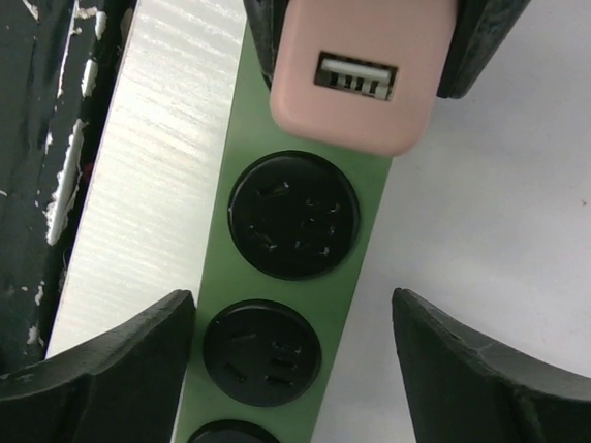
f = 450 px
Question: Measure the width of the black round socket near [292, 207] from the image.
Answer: 3.5 cm

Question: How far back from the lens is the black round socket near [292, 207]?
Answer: 12.0 cm

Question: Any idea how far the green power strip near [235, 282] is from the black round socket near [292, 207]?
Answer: 3.0 cm

